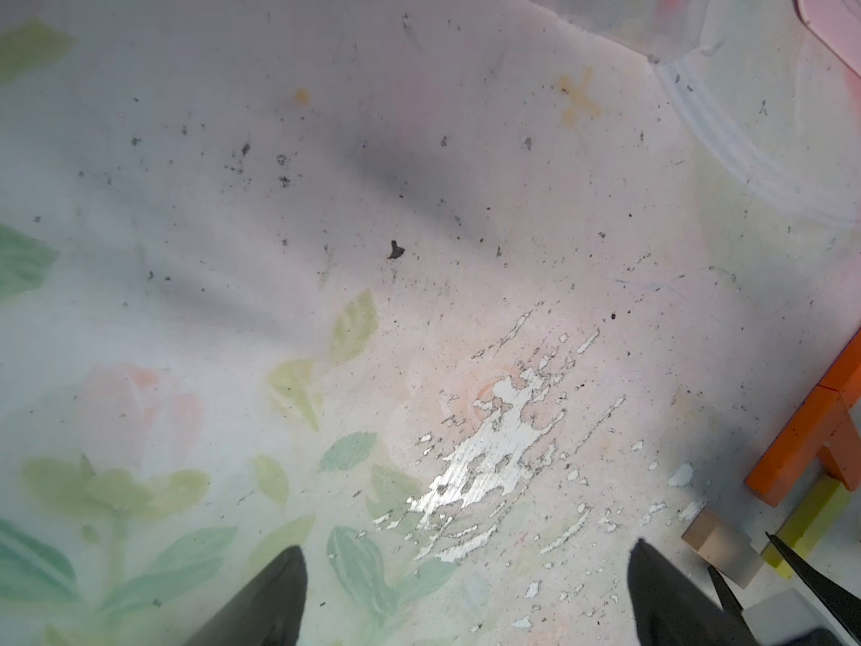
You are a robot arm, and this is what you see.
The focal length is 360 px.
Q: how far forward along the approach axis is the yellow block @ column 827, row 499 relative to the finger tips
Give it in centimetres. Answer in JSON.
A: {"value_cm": 15.6}
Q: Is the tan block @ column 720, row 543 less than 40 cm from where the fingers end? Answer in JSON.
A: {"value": true}
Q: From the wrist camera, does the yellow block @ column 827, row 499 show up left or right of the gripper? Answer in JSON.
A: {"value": "right"}
